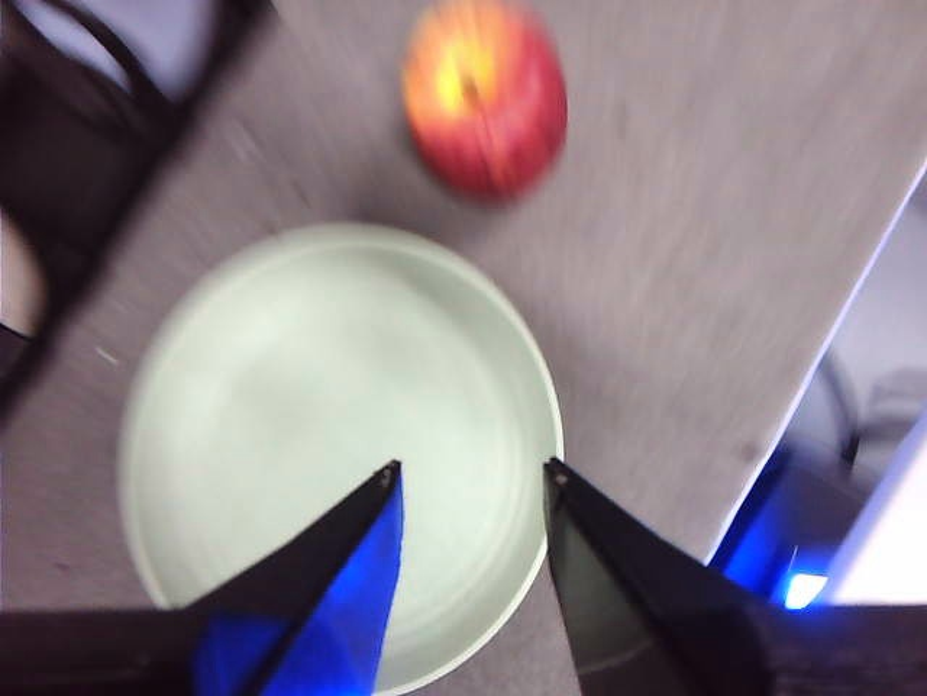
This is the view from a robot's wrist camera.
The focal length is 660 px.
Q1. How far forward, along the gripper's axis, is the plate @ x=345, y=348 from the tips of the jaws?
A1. 17.9 cm

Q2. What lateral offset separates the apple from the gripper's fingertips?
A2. right 0.3 cm

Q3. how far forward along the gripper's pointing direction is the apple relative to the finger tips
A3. 16.1 cm

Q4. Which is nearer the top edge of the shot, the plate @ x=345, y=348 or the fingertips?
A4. the plate @ x=345, y=348

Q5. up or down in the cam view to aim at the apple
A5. up

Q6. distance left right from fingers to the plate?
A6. left 6.0 cm

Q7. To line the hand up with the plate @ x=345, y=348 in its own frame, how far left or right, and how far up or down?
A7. left 6.0 cm and down 3.5 cm

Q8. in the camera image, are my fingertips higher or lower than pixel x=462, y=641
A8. higher

